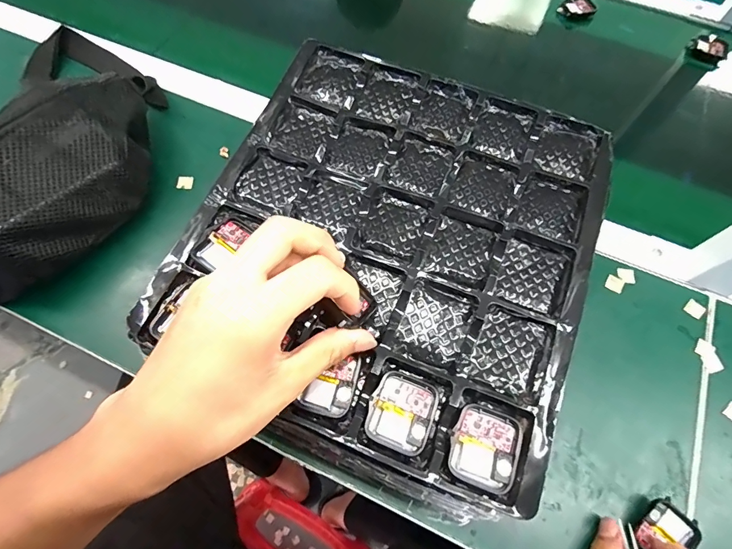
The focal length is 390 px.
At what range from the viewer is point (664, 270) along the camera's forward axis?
0.398 m

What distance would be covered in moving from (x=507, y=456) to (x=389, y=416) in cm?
7.1

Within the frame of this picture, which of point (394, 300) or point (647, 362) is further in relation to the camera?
point (647, 362)

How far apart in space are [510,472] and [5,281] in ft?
1.398

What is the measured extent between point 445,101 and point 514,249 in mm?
143

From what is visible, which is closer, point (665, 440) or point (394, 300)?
point (394, 300)

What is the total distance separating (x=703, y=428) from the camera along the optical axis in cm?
33.9

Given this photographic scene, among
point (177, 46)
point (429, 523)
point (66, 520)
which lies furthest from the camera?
point (177, 46)

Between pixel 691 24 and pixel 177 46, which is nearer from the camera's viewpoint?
pixel 691 24

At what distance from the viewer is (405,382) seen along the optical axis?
0.243m

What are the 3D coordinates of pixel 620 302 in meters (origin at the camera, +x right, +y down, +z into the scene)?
(0.250, 0.027, 0.386)

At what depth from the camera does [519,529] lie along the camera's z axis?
30.9 cm

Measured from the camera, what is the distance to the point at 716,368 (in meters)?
0.360

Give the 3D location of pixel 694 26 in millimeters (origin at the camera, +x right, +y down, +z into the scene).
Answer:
(470, -354, 562)

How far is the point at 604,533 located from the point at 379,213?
294 millimetres

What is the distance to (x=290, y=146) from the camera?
315 millimetres

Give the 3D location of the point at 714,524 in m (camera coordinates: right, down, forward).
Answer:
(0.277, 0.199, 0.313)

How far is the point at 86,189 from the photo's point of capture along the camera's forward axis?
1.180 feet

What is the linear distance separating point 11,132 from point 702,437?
2.116ft

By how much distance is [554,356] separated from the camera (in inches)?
9.51

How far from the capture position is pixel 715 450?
0.334 metres

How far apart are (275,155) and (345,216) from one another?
0.079m

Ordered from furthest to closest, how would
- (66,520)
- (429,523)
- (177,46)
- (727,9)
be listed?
1. (177,46)
2. (727,9)
3. (429,523)
4. (66,520)
